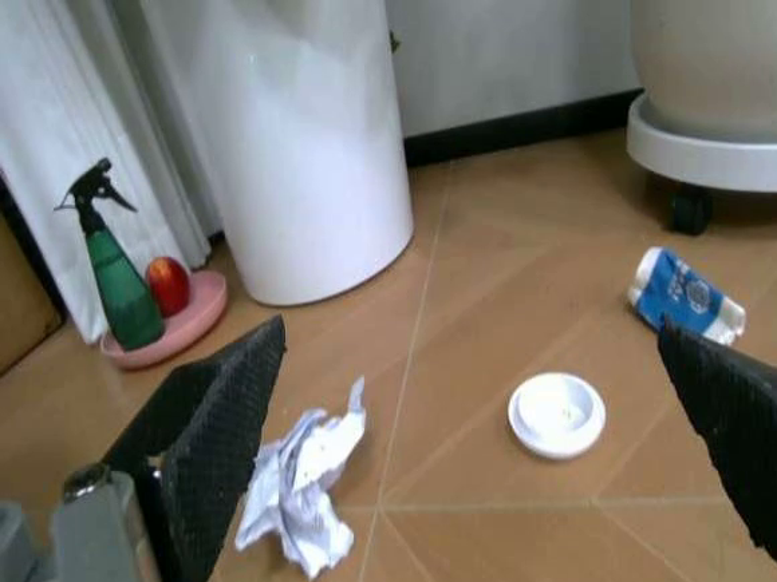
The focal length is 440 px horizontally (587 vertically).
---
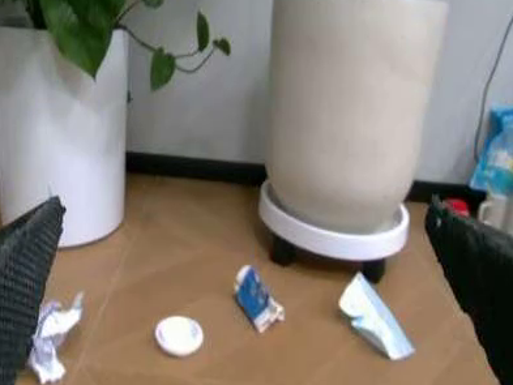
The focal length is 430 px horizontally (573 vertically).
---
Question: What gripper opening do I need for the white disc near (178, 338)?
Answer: Roughly 10.0 cm.

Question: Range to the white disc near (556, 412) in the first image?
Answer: Depth: 46.5 cm.

